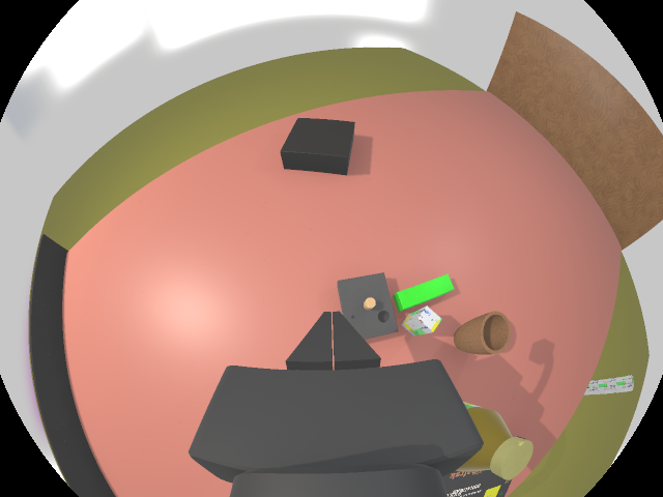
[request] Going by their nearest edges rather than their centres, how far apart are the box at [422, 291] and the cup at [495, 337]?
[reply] 4.6 centimeters
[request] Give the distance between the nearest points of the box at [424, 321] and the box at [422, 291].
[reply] 0.7 centimeters
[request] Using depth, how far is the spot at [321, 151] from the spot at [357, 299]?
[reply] 23.2 centimeters
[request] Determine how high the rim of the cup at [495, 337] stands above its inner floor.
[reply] 6.8 centimeters
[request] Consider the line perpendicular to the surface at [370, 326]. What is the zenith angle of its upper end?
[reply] 0 degrees
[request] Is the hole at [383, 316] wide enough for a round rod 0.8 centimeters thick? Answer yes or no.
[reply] yes
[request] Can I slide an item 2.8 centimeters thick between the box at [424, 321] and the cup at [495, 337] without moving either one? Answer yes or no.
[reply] yes
